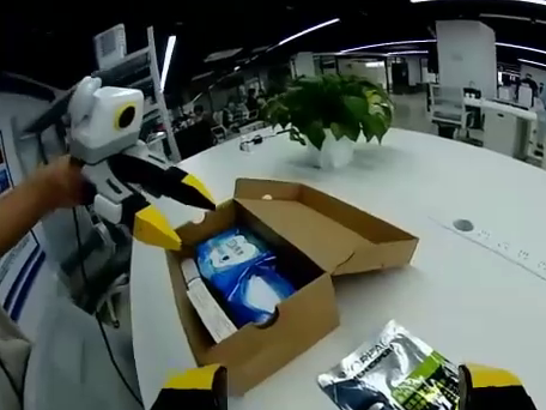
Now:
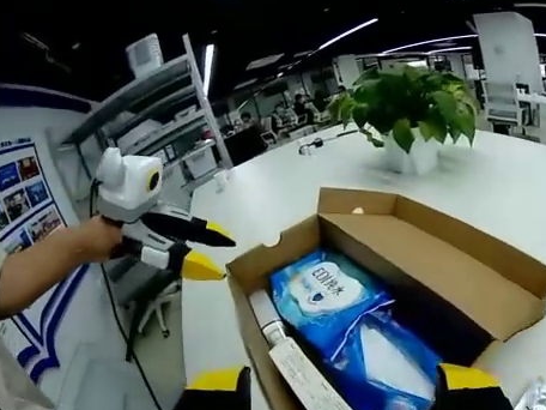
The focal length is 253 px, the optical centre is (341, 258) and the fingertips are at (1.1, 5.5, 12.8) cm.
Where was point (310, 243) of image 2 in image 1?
[227, 222]
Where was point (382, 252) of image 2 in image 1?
[270, 224]
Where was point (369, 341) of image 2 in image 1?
[254, 283]
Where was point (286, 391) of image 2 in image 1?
[194, 315]
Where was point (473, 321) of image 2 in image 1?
[315, 263]
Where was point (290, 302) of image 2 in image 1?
[208, 264]
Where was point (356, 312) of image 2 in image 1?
[247, 265]
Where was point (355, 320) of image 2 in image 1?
[246, 269]
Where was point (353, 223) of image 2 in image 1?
[259, 205]
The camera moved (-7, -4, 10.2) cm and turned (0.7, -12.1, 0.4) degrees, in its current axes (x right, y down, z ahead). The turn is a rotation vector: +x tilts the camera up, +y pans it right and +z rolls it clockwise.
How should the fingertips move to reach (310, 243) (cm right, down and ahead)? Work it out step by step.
Match in image 1: (227, 222)
Lens distortion: too large to triangulate
Estimated depth ≈ 37.4 cm
Right of the camera = (x − centre x) × depth / focal length = (310 − 341) × 37.4 / 253 = -4.6 cm
Down from the camera = (y − centre y) × depth / focal length = (243 − 258) × 37.4 / 253 = -2.2 cm
Offset = (right, down, depth) − fingertips = (-4.6, -2.2, 37.4) − (1.1, 5.5, 12.8) = (-5.7, -7.7, 24.6) cm
Would the fingertips close on that exact spot? no
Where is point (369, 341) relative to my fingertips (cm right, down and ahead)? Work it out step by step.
Match in image 1: (254, 283)
Lens distortion: too large to triangulate
Estimated depth ≈ 22.2 cm
Right of the camera ≈ 2.6 cm
Down from the camera ≈ 7.6 cm
Offset = (right, down, depth) − fingertips = (2.6, 7.6, 22.2) − (1.1, 5.5, 12.8) = (1.5, 2.1, 9.4) cm
Would the fingertips close on that exact spot? no
